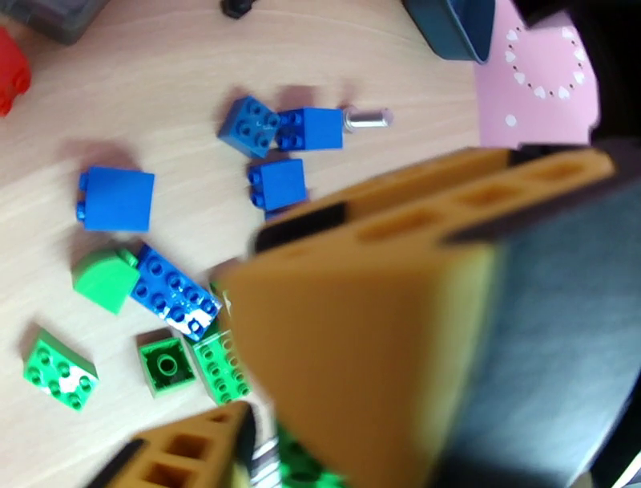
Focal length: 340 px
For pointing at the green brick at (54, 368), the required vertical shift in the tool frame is down.
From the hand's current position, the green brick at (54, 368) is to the left.
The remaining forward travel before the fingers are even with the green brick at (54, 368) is 32mm.
